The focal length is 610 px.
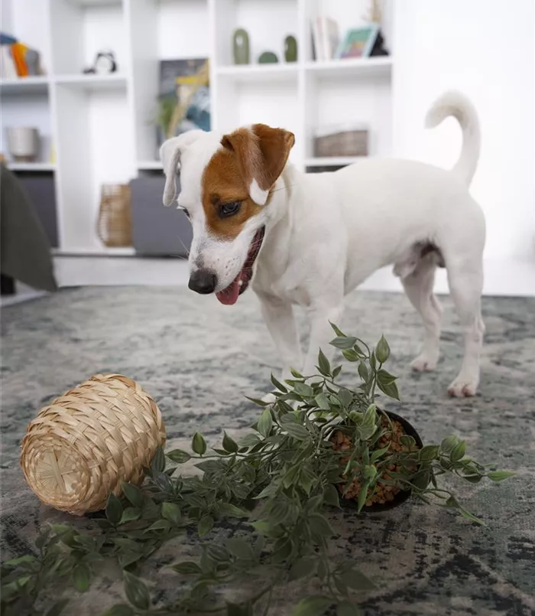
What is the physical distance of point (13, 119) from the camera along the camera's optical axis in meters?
4.57

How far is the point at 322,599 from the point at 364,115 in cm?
387

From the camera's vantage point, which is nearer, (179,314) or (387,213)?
(387,213)

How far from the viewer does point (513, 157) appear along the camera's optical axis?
3.96m

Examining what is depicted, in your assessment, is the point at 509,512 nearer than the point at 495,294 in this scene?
Yes

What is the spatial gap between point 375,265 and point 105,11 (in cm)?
378

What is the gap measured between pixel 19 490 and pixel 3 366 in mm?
773

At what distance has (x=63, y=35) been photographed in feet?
13.6

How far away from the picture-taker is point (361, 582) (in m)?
0.63

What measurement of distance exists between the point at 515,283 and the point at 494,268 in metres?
0.54

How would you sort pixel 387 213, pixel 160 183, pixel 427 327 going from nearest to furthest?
pixel 387 213
pixel 427 327
pixel 160 183

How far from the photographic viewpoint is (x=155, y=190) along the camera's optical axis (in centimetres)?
379

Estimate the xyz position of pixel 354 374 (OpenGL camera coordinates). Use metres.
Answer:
(0.23, -0.17, -1.61)

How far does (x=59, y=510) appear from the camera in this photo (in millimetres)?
927

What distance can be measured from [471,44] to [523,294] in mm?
2032

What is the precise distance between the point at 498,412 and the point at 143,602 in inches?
36.5

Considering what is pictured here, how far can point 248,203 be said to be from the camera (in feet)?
3.55

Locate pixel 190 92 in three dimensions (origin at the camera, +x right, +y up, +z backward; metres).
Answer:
(-0.52, 1.44, -4.12)

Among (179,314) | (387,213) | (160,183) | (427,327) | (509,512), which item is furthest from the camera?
(160,183)

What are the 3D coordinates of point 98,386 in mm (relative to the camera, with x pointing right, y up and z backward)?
(-269, -124, -978)

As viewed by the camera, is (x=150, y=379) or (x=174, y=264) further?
(x=174, y=264)

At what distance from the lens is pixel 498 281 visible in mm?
3010

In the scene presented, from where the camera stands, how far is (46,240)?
2707 mm
